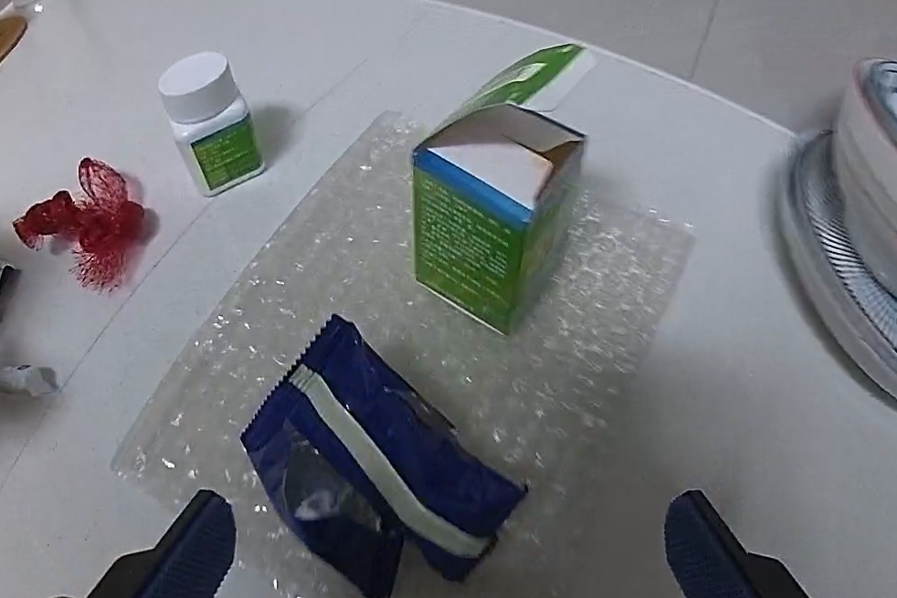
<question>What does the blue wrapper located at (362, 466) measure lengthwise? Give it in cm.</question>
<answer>9.0 centimetres</answer>
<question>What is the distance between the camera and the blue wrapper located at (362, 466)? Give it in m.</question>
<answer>0.176 metres</answer>
